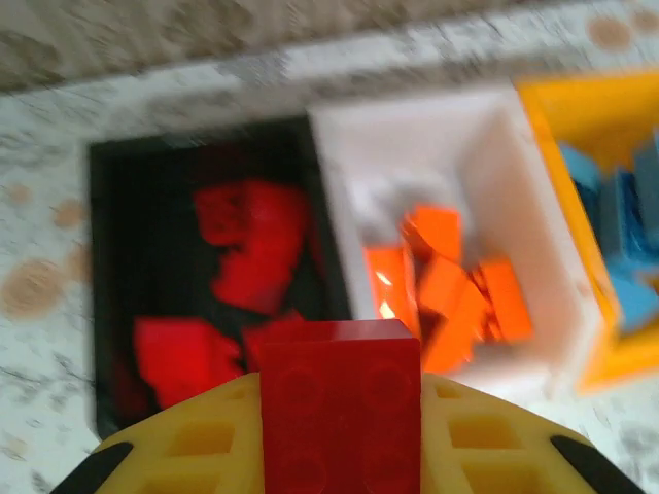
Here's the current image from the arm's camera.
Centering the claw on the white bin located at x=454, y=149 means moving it 0.081 metres right and 0.013 metres up.
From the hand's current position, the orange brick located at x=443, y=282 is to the right.
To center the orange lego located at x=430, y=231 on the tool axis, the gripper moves 0.059 metres right and 0.028 metres down.
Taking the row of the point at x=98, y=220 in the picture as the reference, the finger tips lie below it.
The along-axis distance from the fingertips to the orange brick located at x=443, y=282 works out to 0.138 metres.
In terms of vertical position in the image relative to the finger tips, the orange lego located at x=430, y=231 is further up.
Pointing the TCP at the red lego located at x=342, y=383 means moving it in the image up.
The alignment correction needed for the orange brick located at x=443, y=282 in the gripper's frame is 0.064 metres right and 0.052 metres down.
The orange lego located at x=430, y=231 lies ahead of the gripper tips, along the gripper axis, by 0.161 metres.
